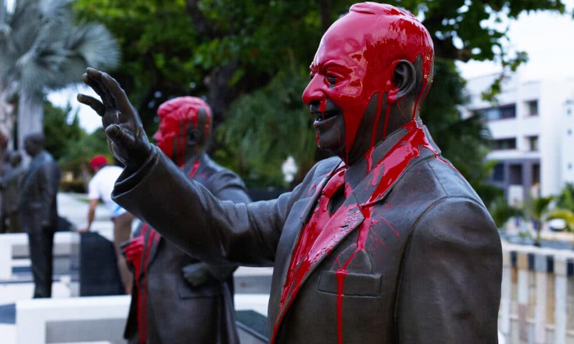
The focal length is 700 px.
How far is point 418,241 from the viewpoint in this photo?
143cm

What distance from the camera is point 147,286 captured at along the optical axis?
337cm

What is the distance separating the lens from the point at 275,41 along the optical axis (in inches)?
392

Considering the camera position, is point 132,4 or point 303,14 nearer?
point 303,14

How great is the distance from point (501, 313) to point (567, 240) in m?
16.2

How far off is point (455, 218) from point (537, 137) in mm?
53361

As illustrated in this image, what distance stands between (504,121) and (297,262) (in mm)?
54464

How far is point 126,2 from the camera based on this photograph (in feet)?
54.0

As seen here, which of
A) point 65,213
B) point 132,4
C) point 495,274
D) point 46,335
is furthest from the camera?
point 65,213

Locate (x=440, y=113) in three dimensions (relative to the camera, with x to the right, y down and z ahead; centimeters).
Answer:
(193, -74, 877)

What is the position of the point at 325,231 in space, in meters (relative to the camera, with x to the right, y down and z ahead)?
(0.09, 0.14, 1.61)

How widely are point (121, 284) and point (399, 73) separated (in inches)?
253

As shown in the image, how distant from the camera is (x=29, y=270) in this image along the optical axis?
1074 cm

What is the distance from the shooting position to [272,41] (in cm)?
998

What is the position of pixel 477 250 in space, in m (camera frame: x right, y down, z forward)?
(0.38, 0.16, 1.40)

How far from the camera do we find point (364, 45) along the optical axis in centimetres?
158

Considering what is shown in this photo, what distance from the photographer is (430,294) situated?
1.39 meters

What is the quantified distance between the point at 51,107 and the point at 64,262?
30060mm

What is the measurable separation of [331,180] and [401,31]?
40 centimetres

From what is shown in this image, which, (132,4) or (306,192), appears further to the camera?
(132,4)

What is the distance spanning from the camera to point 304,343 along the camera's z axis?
5.14ft

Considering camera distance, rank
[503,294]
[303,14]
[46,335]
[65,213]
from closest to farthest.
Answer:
[46,335] < [503,294] < [303,14] < [65,213]
